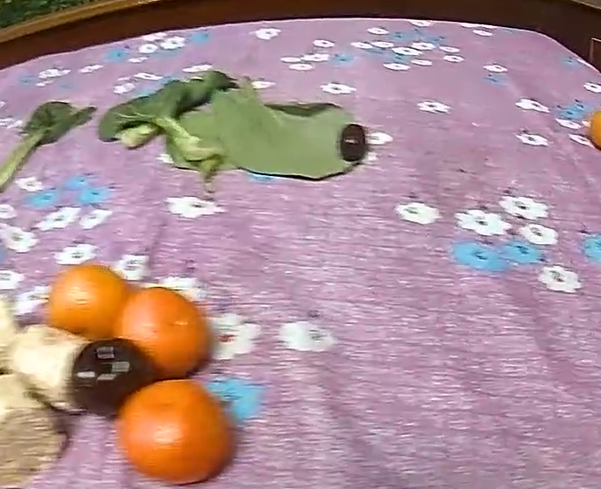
> depth of the spot at [436, 241]
It's roughly 10.2 inches from the lens.
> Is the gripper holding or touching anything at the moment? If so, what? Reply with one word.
Nothing
> How far do you reckon the spot at [365, 208] is from the dark fruit seen at [354, 141]?
2.3 inches or so.
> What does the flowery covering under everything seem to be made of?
Woven fabric
> distance from camera to the dark fruit seen at [354, 141]?
It's roughly 12.7 inches from the lens.
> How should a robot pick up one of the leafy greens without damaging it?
Gently, by its thicker stem
> I want the one farther from the camera, the dark plum seen at [111, 375] or the spot at [596, 346].
It's the spot at [596, 346].
